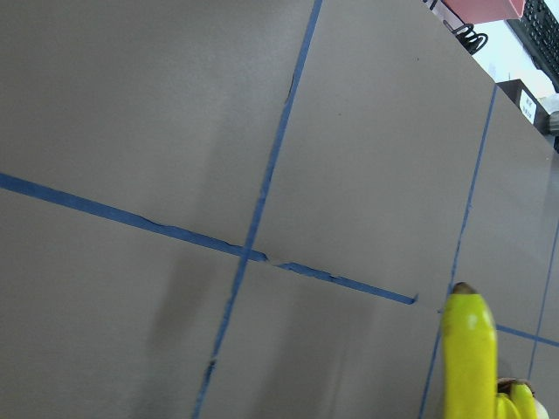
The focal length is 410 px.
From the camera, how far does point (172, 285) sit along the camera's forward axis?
0.36 m

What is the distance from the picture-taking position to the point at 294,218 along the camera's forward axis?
44.3cm

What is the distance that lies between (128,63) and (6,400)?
269mm

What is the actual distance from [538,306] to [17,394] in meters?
0.95

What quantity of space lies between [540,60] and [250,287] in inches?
40.53

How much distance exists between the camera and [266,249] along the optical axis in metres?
0.42

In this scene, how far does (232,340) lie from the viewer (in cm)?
40.3

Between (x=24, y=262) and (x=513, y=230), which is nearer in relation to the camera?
(x=24, y=262)

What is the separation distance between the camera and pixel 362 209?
0.51 metres

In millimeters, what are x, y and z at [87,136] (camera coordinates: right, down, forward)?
(-148, -58, 313)

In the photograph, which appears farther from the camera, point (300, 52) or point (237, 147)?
point (300, 52)

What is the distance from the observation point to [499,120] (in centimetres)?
71.5

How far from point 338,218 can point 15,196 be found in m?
0.33

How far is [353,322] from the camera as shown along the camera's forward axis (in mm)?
512

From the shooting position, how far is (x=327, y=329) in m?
0.48

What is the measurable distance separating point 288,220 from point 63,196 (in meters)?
0.22

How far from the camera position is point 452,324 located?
0.25 m

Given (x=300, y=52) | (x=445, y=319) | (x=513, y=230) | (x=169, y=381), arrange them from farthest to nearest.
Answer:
(x=513, y=230) → (x=300, y=52) → (x=169, y=381) → (x=445, y=319)

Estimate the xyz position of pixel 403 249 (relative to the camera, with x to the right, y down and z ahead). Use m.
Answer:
(0.173, 0.052, 0.567)

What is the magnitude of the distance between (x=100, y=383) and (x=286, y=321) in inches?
7.56

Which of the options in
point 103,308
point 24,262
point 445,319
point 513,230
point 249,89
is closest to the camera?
point 445,319

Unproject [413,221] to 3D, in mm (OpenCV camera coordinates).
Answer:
(190, 13, 577)

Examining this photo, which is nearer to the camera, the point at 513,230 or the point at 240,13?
the point at 240,13
